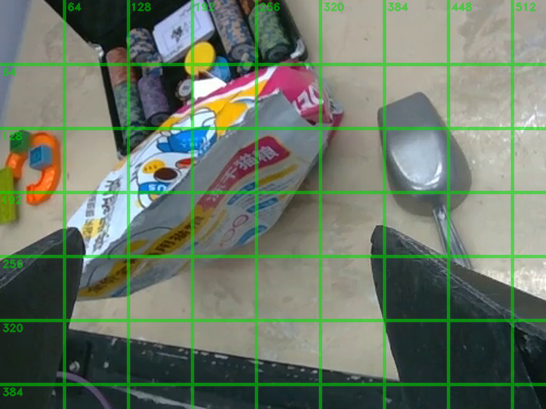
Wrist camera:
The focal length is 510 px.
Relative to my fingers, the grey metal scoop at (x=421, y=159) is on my right.
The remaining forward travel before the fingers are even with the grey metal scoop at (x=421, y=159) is 274 mm.
